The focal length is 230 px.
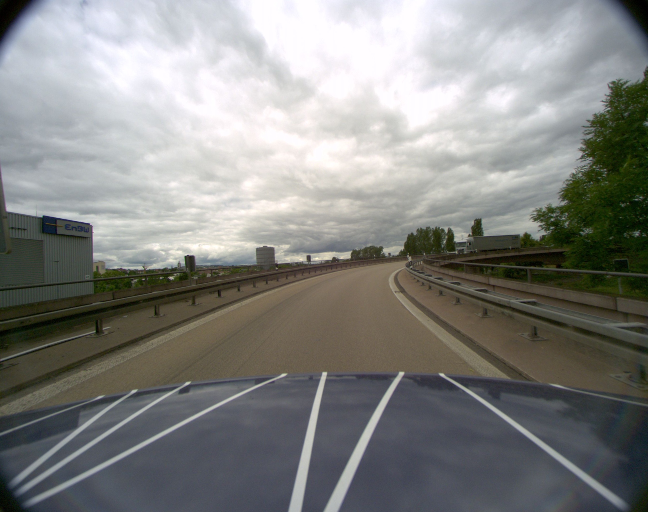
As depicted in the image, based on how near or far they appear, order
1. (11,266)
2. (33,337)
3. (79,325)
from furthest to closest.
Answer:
(11,266), (79,325), (33,337)

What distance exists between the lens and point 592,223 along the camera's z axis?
176 inches

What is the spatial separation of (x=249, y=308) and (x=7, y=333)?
4613 millimetres

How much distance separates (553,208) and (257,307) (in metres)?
9.42

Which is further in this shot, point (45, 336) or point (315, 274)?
point (315, 274)

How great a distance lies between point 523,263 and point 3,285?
94272 mm

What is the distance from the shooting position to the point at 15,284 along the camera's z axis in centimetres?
2407

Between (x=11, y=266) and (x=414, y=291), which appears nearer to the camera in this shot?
(x=414, y=291)

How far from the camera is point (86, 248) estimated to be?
31332 mm

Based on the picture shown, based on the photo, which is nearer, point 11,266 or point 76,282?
point 11,266

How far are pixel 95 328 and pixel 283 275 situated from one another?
31.9 ft

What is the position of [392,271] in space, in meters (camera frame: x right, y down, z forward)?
(5.99, 1.15, 20.20)

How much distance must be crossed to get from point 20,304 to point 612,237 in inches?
1696

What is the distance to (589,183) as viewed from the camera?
226 inches

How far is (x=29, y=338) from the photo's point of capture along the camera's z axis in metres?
3.22

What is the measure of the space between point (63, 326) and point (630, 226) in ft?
30.6

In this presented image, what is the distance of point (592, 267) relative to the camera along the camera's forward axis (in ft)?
20.2

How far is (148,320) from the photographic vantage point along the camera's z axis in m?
5.90

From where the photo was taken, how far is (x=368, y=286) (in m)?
11.7

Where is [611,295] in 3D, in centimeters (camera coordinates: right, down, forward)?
(4344, 566, 3449)

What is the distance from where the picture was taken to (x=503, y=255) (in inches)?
1733

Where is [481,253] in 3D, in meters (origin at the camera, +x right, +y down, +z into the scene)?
(28.09, -0.87, 40.85)

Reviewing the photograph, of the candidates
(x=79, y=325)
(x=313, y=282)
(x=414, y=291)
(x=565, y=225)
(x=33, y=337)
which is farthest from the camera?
(x=313, y=282)
